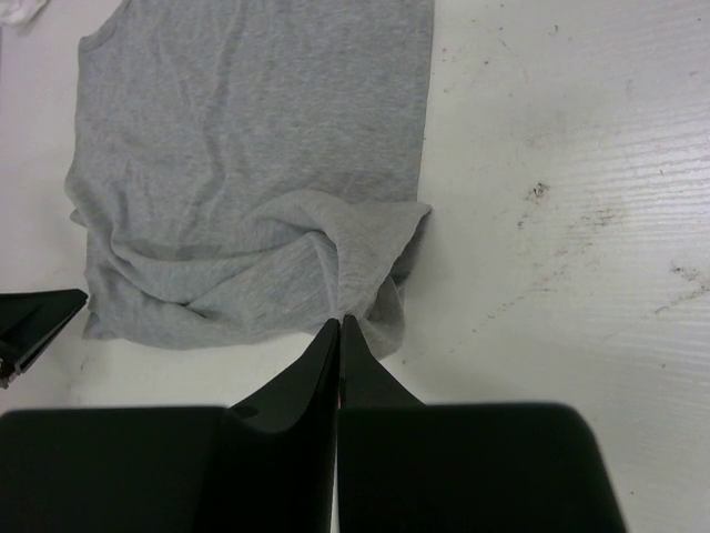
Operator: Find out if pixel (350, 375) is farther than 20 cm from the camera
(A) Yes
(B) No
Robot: B
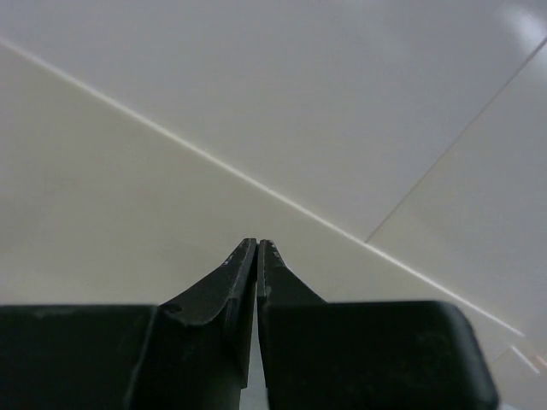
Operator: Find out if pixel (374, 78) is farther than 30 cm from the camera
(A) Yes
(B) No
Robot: A
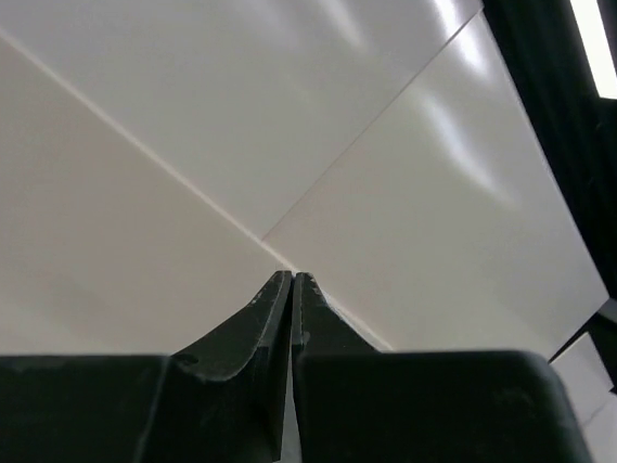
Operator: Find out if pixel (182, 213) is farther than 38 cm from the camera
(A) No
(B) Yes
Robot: B
